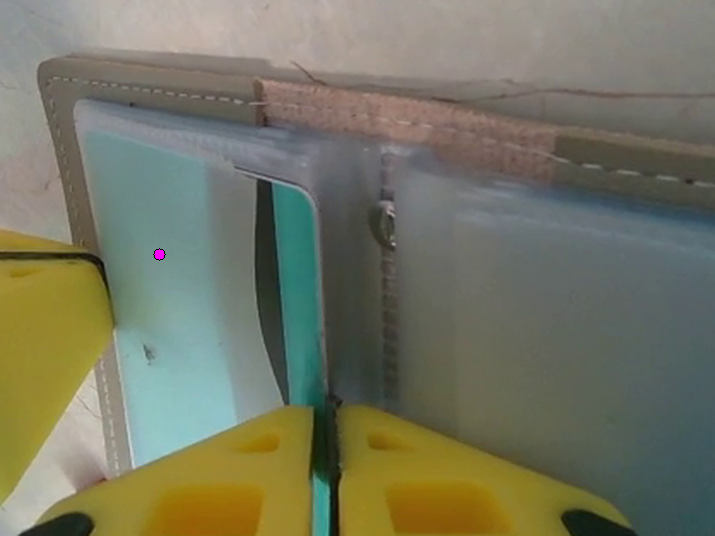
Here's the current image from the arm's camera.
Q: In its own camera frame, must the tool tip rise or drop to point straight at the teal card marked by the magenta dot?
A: up
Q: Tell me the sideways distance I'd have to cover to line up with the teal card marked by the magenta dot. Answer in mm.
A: left: 27mm
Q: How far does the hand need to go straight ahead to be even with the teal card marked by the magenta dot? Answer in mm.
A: 27mm
